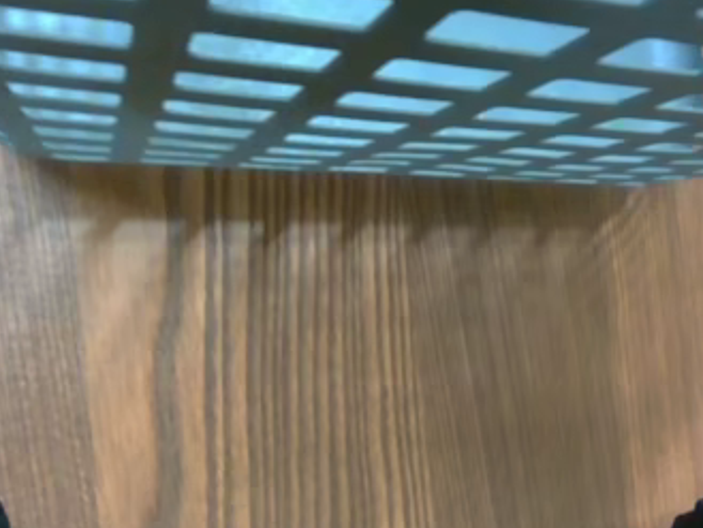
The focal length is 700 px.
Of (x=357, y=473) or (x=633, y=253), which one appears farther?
(x=633, y=253)

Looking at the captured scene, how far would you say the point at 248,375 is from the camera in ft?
1.019

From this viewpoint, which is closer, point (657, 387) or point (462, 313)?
point (462, 313)

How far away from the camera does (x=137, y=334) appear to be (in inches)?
11.66

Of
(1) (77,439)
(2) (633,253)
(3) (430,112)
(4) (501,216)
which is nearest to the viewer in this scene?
(3) (430,112)

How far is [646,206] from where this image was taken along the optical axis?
402mm

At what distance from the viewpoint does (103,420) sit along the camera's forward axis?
28.7 cm

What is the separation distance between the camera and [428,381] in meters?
0.341

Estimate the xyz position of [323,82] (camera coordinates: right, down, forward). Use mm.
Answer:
(-6, -40, 154)

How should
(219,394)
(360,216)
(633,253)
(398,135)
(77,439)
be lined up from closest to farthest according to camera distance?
(398,135), (77,439), (219,394), (360,216), (633,253)

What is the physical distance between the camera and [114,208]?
11.77 inches

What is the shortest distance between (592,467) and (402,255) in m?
0.157

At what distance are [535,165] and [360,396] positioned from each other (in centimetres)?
13.3

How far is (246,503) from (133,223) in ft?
0.435

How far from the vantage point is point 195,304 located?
306 millimetres

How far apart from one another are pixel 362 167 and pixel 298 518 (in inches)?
6.27

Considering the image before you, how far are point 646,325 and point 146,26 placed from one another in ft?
1.138

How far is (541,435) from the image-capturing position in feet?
1.182

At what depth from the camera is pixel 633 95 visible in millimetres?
169

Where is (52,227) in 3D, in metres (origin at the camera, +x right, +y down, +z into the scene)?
(-0.125, -0.015, 0.289)

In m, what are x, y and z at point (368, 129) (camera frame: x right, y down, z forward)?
(0.005, -0.039, 0.202)

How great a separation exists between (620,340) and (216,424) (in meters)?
0.227

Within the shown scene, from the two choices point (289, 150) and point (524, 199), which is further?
point (524, 199)
